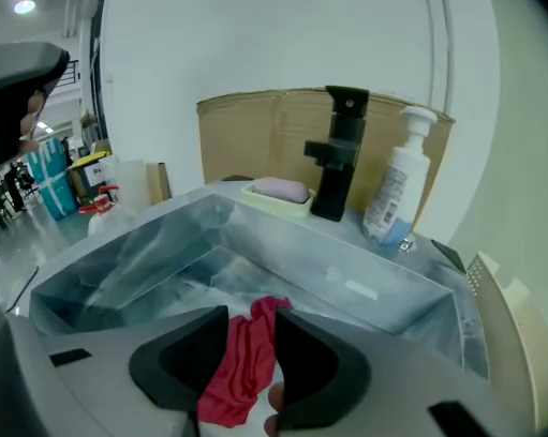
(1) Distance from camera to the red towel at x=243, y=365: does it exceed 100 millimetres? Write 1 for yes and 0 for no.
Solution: 1
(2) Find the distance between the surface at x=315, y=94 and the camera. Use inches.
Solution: 10.3
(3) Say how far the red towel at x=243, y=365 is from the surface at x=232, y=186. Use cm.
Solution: 30.9
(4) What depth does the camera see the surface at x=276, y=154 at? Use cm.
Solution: 35.7
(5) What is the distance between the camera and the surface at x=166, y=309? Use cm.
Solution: 20.8
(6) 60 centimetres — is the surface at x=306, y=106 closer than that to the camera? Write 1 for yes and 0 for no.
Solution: 1
